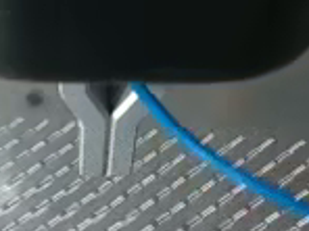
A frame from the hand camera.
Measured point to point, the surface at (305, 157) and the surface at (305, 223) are 53 mm apart.
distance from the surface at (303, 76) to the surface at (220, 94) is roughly 66 mm
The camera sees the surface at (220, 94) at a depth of 489 mm.
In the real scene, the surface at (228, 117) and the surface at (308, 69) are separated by 80 mm, point to point.
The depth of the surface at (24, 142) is 450 mm.
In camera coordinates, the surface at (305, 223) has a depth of 426 mm.
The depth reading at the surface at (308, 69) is 509 mm.
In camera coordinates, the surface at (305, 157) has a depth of 459 mm.
